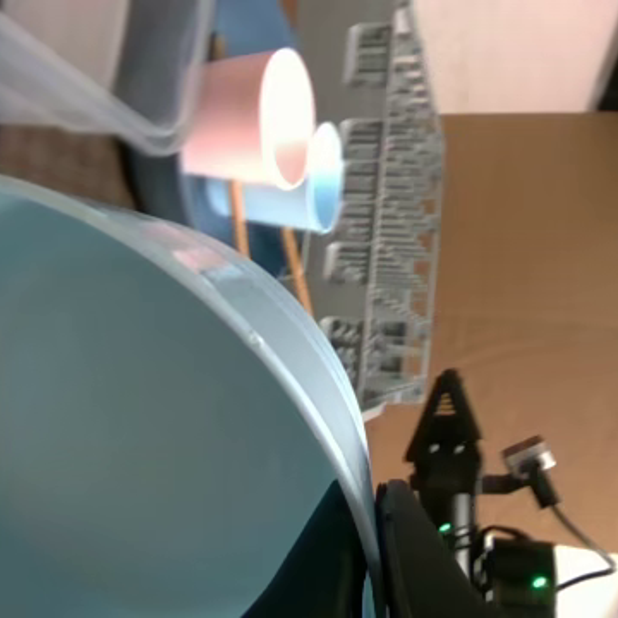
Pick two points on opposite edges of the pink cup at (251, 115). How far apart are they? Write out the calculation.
Real span ≈ 6.8 cm
Edge pixels: (241, 181), (261, 54)
Span in pixels = sqrt((261 - 241)^2 + (181 - 54)^2) = 129 px
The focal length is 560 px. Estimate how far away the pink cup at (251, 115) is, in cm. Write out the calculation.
Distance = focal length * real span / span in pixels = 560 * 6.8 / 129 = 29.5 cm
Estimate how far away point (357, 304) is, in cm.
50.4
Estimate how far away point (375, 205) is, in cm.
51.4
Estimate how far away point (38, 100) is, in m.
0.159
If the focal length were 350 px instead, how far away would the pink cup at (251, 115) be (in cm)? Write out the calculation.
Distance = focal length * real span / span in pixels = 350 * 6.8 / 129 = 18.4 cm
